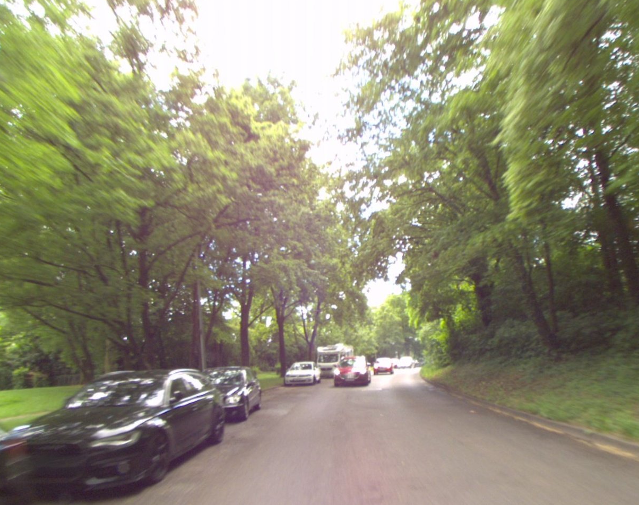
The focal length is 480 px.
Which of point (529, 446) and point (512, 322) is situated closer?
point (529, 446)

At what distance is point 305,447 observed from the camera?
8.13 m

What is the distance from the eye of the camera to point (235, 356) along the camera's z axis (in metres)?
50.2

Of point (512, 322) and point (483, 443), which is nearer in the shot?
point (483, 443)

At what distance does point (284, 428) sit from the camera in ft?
35.7

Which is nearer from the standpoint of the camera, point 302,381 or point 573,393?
point 573,393

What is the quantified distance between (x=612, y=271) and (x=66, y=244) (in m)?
19.1

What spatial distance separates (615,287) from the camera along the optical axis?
19.6 metres

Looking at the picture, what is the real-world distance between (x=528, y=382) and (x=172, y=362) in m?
33.1

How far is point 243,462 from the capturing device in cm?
731

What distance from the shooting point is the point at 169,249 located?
593 inches

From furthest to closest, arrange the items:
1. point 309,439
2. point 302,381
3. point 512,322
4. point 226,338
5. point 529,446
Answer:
point 226,338
point 302,381
point 512,322
point 309,439
point 529,446

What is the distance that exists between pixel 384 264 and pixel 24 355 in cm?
2681

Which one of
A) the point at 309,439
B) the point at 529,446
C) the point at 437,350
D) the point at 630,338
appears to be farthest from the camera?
the point at 437,350

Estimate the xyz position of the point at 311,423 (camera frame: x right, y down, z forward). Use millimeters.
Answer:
(-186, 4276, 11668)

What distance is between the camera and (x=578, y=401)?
10378 mm

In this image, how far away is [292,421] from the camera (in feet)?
39.3

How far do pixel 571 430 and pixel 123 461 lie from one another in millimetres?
7543

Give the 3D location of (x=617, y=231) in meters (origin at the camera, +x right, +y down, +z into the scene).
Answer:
(9.11, -0.58, 15.36)

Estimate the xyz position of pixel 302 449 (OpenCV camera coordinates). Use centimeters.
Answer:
(-31, 364, 851)

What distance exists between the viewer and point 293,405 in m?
16.6

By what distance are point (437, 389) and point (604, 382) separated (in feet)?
32.9

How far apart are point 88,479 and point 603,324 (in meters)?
15.5
